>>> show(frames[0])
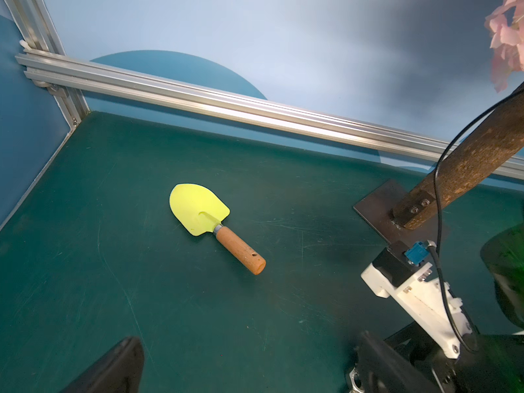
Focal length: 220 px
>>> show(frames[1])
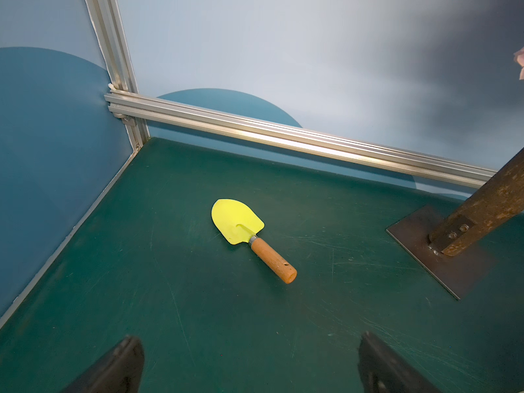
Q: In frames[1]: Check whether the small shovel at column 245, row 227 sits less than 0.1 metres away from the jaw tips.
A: No.
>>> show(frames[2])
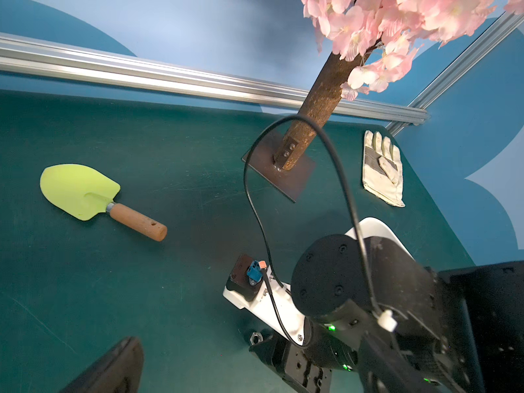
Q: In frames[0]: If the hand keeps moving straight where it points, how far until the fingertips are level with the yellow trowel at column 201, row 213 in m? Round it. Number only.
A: 0.24
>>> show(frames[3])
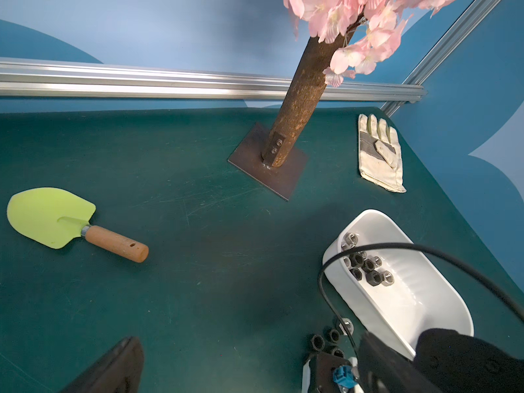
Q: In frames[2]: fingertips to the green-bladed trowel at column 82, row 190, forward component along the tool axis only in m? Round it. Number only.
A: 0.23
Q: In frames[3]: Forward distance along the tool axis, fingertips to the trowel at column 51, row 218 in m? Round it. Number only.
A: 0.19
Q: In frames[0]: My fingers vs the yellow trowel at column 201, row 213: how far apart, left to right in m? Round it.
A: left: 0.07
